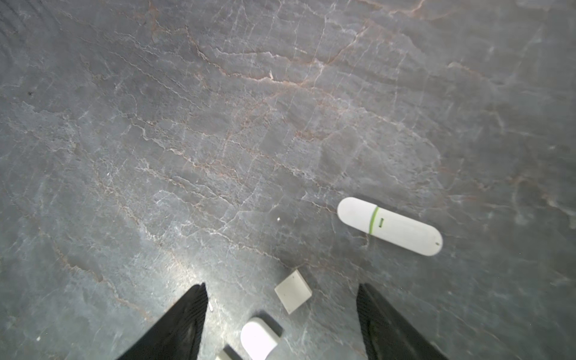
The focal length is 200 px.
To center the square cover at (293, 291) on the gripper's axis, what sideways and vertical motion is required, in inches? Right 0.2 inches, then down 1.0 inches
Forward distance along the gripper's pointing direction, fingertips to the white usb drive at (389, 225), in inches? 1.4 inches
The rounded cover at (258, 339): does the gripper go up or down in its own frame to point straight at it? Down
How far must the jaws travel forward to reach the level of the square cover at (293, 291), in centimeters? 1.9 centimeters
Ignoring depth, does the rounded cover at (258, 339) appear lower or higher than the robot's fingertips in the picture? Lower
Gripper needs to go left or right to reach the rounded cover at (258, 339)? Left
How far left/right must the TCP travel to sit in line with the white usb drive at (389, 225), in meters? Right 0.063 meters
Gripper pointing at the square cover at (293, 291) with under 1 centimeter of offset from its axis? No
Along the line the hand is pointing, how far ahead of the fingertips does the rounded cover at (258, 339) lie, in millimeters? 6 millimeters
